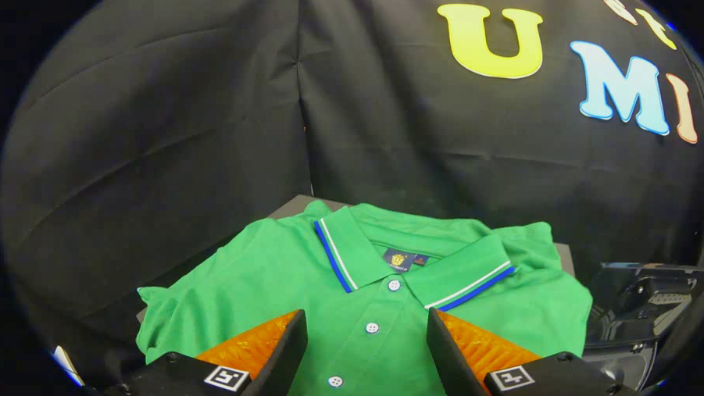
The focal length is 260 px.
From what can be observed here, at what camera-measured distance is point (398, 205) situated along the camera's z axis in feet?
2.946

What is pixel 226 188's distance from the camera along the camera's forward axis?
68.7cm

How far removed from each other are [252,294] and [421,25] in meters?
0.877

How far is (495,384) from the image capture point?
0.165 ft

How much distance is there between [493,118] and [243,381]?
2.658ft

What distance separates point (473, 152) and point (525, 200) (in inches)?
9.55

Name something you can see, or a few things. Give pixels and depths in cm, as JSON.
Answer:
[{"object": "green polo shirt", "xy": [304, 274], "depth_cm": 21.4}]

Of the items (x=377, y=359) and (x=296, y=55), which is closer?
(x=377, y=359)

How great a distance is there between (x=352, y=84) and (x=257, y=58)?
322 mm

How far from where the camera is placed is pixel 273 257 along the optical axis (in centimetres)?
23.6

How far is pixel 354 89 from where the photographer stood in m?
0.754

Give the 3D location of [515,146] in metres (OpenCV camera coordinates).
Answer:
(0.476, -0.185, 0.633)

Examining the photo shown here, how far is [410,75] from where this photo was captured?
2.267 ft

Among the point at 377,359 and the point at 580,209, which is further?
the point at 580,209

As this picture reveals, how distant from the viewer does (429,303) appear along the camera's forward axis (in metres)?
0.167

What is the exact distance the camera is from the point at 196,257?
645 millimetres

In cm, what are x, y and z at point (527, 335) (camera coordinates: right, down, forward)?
(11.5, 10.4, 11.6)

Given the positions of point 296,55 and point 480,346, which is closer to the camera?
point 480,346
